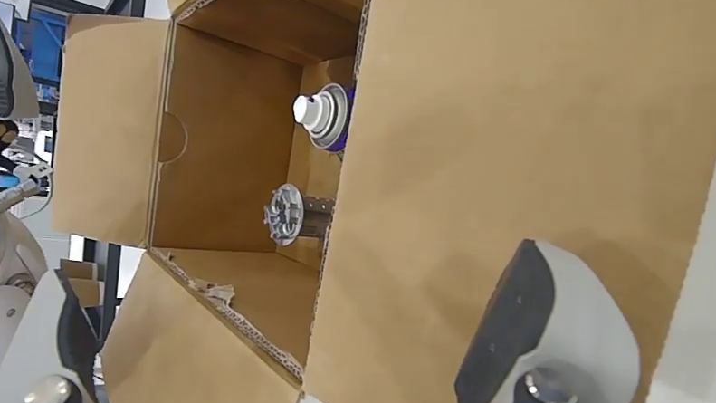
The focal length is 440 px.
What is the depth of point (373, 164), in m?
0.174
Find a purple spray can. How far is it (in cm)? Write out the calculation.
Location: (325, 113)
Opposite edges: (315, 146), (328, 84)
Apparent size = √((328 - 315)² + (146 - 84)²) = 63 px
Real size ≈ 4.1 cm
Distance = focal length · real size / apparent size = 440 · 4.1 / 63 = 28.6 cm
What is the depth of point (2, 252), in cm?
28.0
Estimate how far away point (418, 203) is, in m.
0.159
